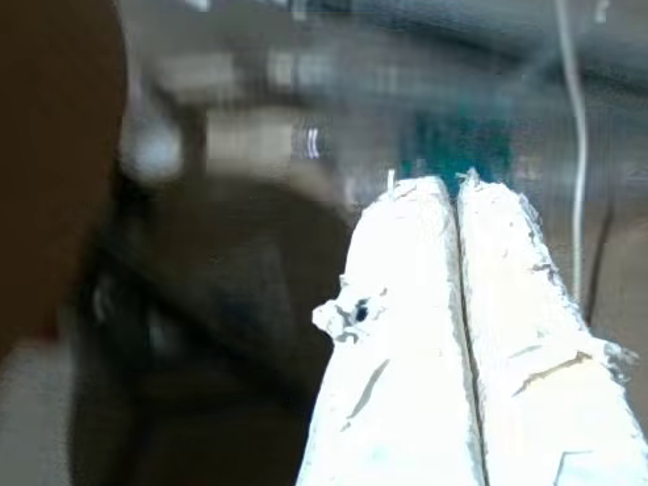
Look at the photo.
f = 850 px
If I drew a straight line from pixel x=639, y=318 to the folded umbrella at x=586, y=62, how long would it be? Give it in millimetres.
233
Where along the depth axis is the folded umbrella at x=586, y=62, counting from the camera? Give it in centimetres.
69.5
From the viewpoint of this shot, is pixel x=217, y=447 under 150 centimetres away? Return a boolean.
true
